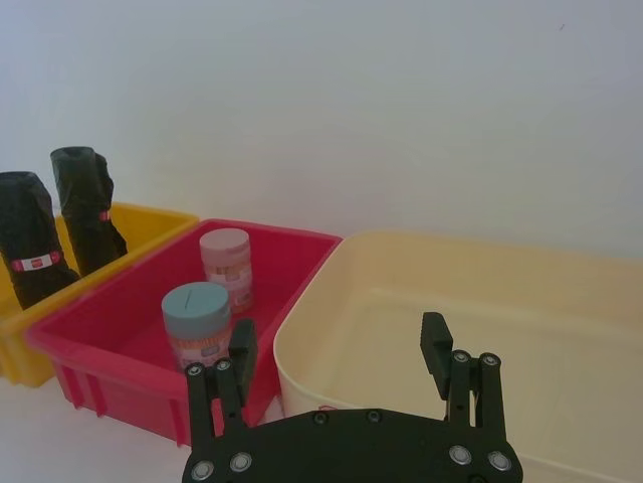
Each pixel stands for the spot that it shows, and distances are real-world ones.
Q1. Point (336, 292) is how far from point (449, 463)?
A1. 30 cm

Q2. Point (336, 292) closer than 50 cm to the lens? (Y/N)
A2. Y

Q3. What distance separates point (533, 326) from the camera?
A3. 40 cm

